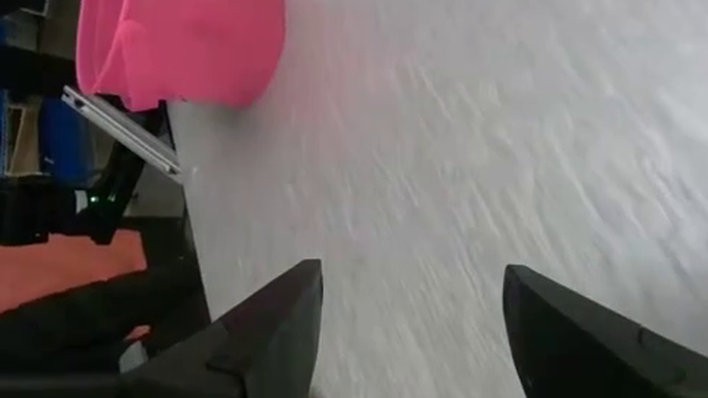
pixel <506, 92> depth value (millimetres) = 213
further back: pixel <255, 78> or the pink bucket at pixel <182, 21> = pixel <255, 78>
spatial distance the pink bucket at pixel <182, 21> to pixel <653, 132> (millimetres) = 278
Euclidean distance pixel <291, 29> to pixel <549, 382> (millimetres) = 337
pixel <126, 334> z-depth (millimetres) = 1164
pixel <549, 382> camera distance (millimetres) = 83
range to pixel <291, 29> (millimetres) = 366
farther from camera (pixel <653, 132> vs pixel <498, 381>) = pixel <498, 381>
